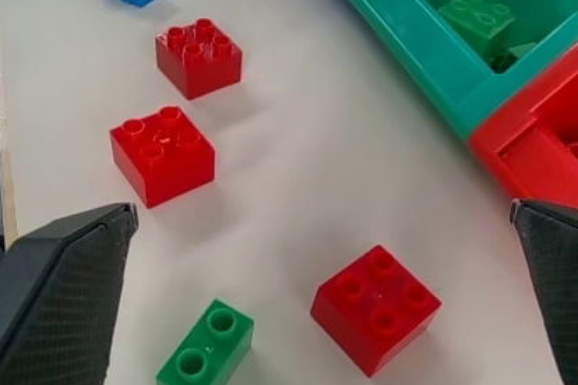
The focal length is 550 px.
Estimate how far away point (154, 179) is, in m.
0.214
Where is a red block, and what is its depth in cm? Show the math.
Pixel: (373, 307)
Endpoints: (336, 341), (409, 274)
Apparent span = √((409 − 336)² + (341 − 274)²) = 99 px
Actual span ≈ 3.4 cm
Depth = focal length × actual span / apparent span = 550 × 3.4 / 99 = 18.9 cm
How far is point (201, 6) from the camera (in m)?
0.324
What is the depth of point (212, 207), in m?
0.235
